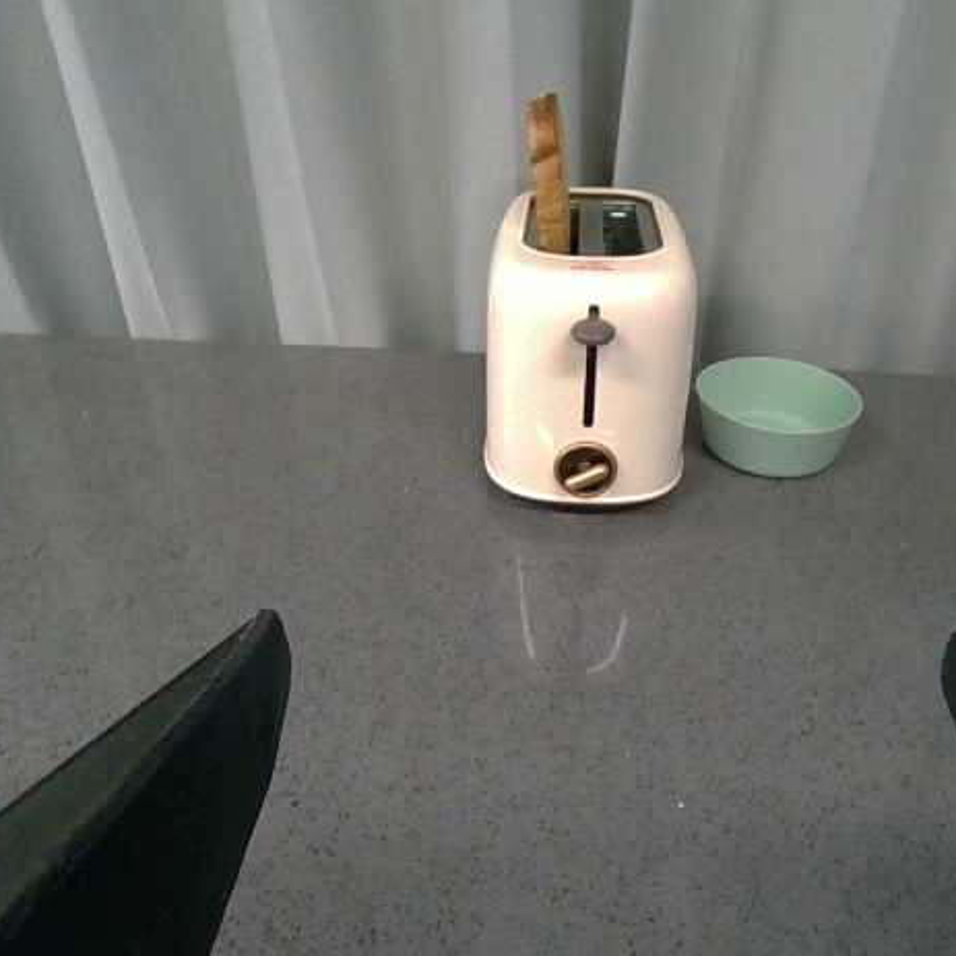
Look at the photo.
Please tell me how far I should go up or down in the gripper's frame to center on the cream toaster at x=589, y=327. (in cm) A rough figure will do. 9 down
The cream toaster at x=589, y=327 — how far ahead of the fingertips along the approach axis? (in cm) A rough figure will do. 36
